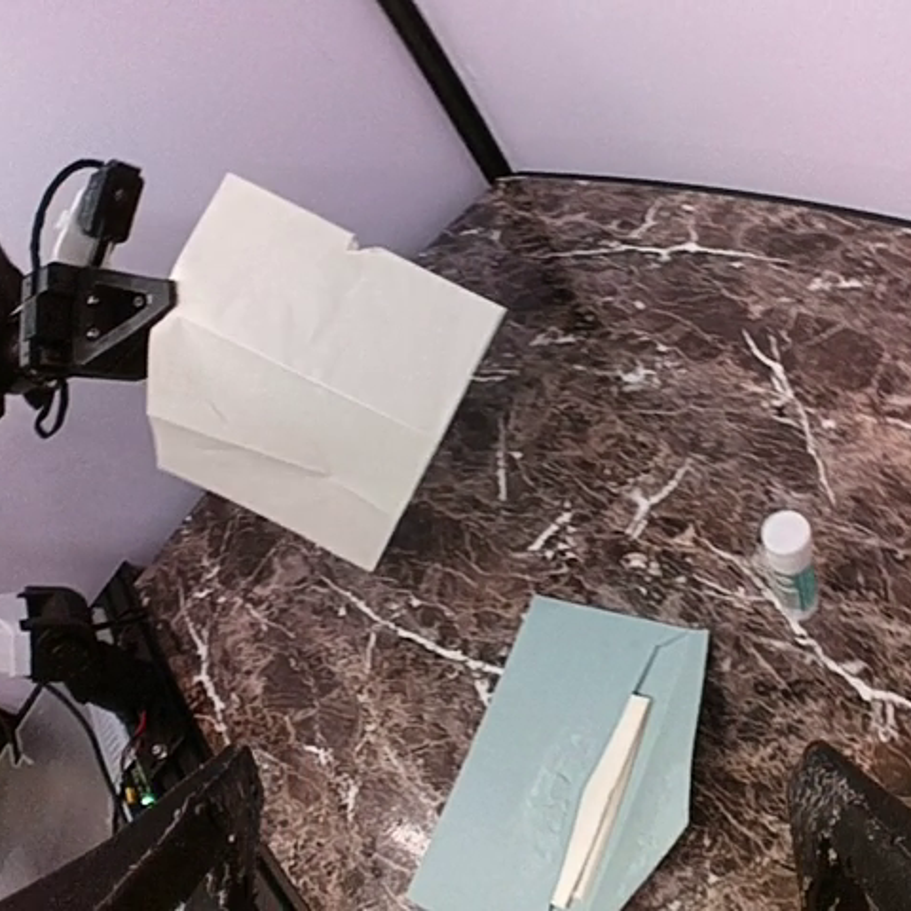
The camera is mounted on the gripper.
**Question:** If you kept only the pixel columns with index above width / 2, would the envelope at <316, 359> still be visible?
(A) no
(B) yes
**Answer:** A

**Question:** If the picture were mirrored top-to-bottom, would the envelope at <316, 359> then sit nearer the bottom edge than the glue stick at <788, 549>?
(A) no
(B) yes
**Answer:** B

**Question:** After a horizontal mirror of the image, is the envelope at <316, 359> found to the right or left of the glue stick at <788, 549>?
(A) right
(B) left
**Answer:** A

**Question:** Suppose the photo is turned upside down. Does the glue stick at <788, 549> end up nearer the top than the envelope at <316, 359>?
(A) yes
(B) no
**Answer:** A

